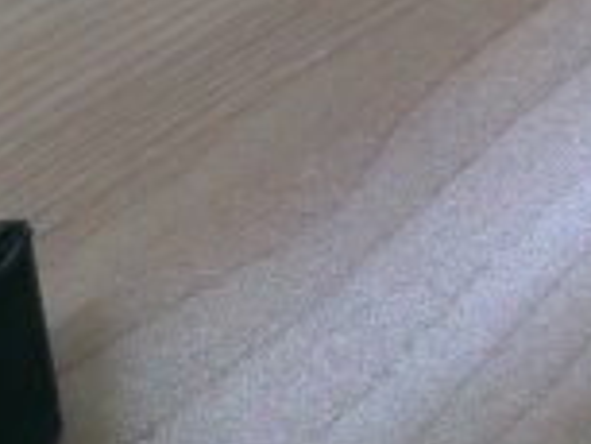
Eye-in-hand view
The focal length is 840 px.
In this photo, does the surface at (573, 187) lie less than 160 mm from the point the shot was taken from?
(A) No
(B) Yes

(B) Yes

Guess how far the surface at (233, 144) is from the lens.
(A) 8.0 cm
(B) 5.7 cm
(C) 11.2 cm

(C) 11.2 cm

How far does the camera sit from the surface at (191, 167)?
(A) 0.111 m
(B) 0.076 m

(A) 0.111 m

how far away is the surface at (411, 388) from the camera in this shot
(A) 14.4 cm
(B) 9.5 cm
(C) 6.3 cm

(B) 9.5 cm

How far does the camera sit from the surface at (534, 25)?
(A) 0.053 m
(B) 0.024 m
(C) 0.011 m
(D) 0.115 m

(D) 0.115 m

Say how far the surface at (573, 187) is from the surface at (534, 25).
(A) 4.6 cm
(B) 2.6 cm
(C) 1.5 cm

(B) 2.6 cm

